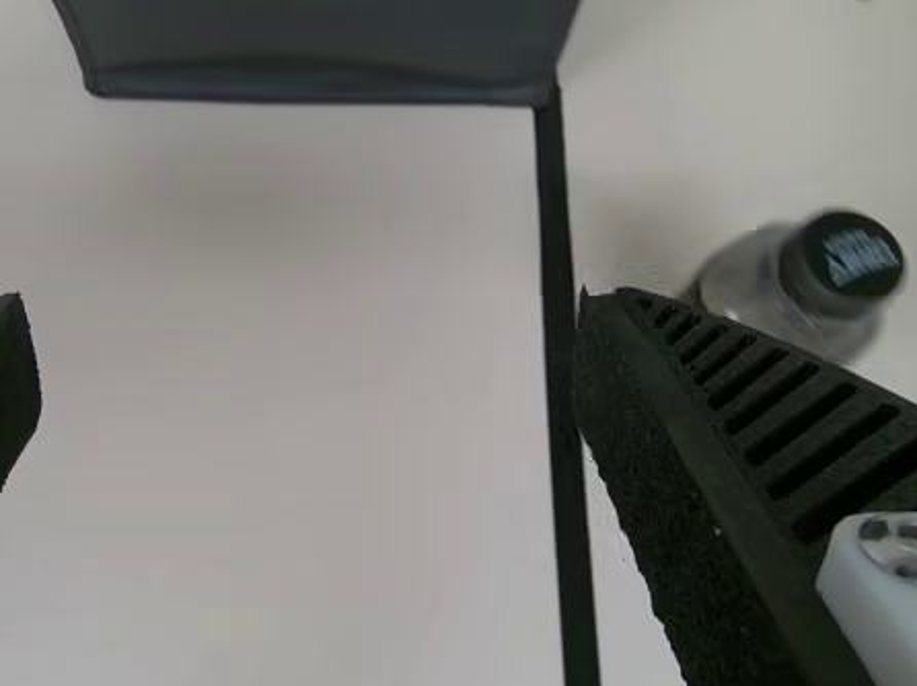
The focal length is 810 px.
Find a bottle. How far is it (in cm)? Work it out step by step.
Pixel: (811, 282)
Edges: (735, 243), (884, 303)
Size in pixels = sqrt((884 - 735)**2 + (303 - 243)**2) = 161 px
Real size ~ 6.2 cm
Distance from the camera = focal length * real size / size in pixels = 810 * 6.2 / 161 = 31.2 cm
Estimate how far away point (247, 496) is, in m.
0.41
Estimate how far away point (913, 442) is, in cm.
7.7
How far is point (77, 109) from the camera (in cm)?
51.5
